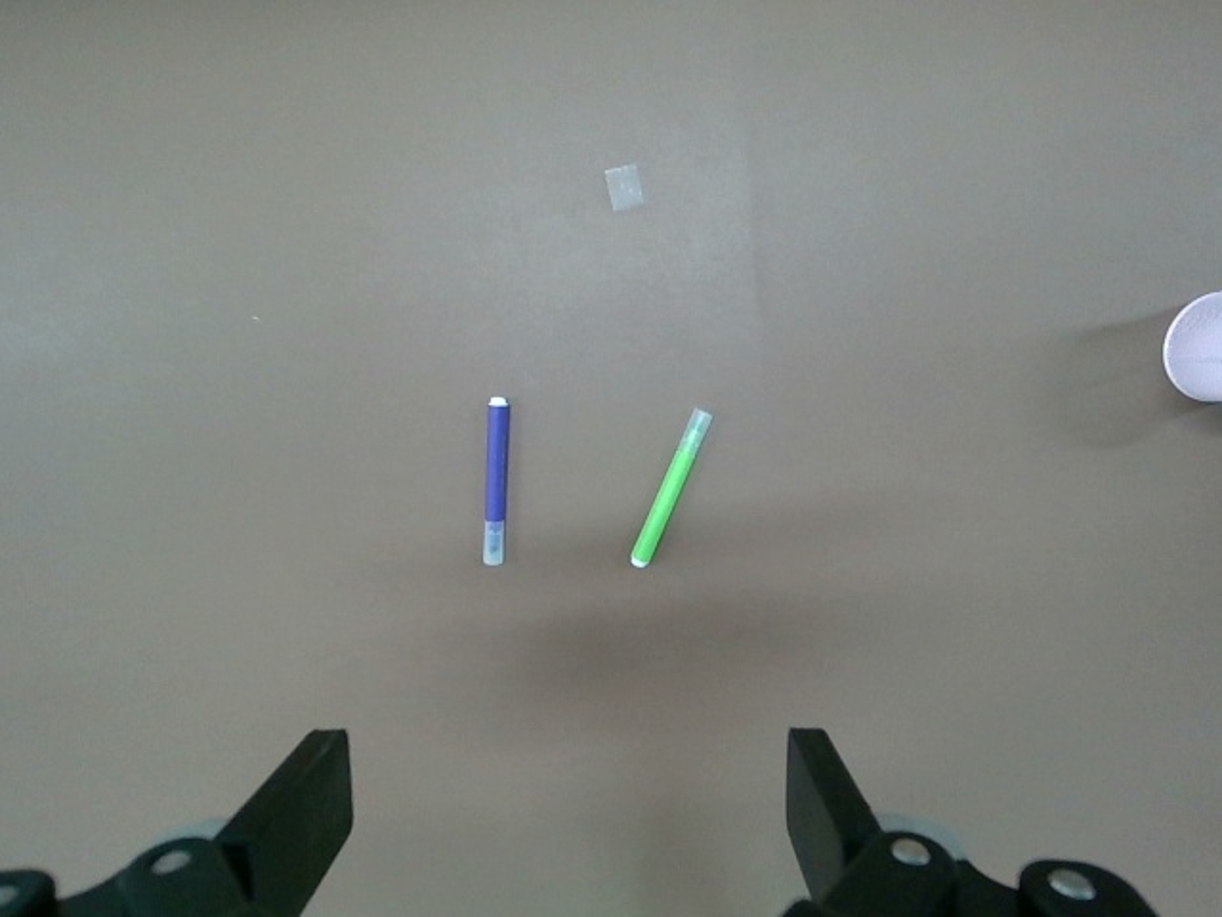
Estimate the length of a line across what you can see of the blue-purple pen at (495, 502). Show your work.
True size ≈ 13.3 cm
Endpoints: (493, 564), (499, 398)
Size in the image = √((499 - 493)² + (564 - 398)²) = 166 px
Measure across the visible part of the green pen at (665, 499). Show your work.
True size ≈ 13.3 cm
Endpoints: (636, 567), (704, 411)
Size in the image = √((704 - 636)² + (567 - 411)²) = 170 px
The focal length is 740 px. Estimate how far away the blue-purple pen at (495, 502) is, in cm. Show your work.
Depth = focal length · true size / size in the image = 740 · 13.3 / 166 = 59.3 cm
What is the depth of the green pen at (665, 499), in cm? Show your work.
Depth = focal length · true size / size in the image = 740 · 13.3 / 170 = 57.9 cm
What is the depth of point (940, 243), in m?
0.543
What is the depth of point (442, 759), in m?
0.623
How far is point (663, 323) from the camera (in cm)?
56.1
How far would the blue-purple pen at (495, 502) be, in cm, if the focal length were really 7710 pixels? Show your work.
Depth = focal length · true size / size in the image = 7710 · 13.3 / 166 = 617.7 cm
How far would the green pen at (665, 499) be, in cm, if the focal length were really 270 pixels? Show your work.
Depth = focal length · true size / size in the image = 270 · 13.3 / 170 = 21.1 cm
